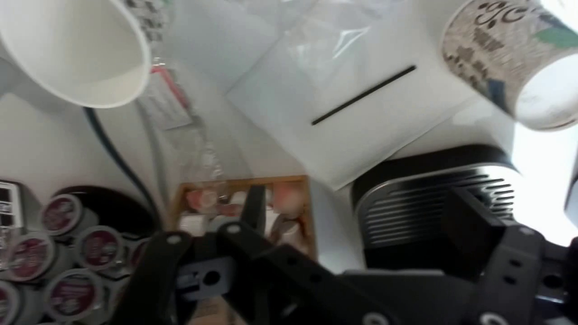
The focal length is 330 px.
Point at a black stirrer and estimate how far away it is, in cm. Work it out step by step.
Pixel: (363, 95)
Edge pixels: (311, 123), (415, 66)
Apparent size = sqrt((415 - 311)^2 + (123 - 66)^2) = 119 px
Physical size ≈ 12.1 cm
Depth = focal length * physical size / apparent size = 330 * 12.1 / 119 = 33.6 cm
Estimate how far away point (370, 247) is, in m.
0.445
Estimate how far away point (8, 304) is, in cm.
31.2
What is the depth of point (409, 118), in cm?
36.5
